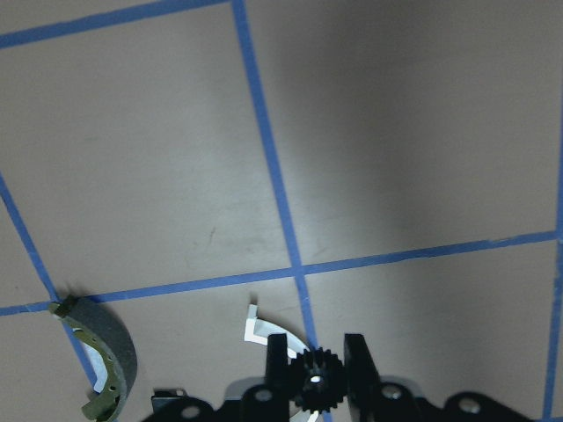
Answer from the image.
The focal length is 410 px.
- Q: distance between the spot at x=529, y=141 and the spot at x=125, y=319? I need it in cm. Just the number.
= 40
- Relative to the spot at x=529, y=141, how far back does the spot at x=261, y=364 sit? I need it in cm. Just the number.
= 10
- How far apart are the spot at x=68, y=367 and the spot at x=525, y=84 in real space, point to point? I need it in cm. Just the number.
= 51
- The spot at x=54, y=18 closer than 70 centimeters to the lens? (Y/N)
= Y.
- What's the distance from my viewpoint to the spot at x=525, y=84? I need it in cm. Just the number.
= 31
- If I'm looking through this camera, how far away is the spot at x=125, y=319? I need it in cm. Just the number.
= 41
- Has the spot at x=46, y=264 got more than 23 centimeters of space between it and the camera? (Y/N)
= Y.
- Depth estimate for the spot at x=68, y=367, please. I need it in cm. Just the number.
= 44
